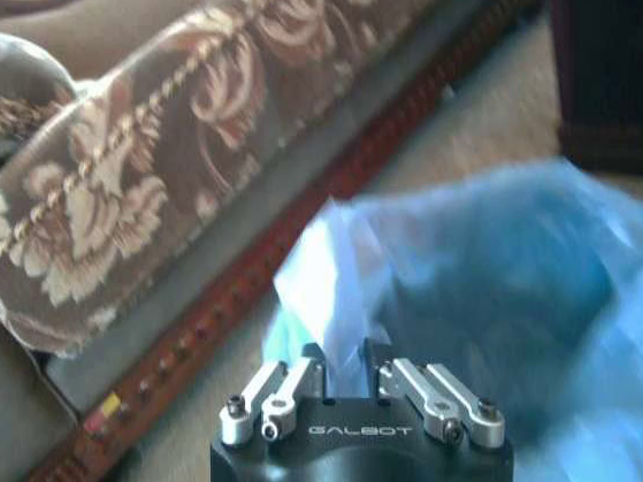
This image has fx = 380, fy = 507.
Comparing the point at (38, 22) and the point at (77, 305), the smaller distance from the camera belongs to the point at (77, 305).
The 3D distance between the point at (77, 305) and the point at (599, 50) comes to 0.834 meters.
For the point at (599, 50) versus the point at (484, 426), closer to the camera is the point at (484, 426).
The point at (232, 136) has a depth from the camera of 0.611 meters.
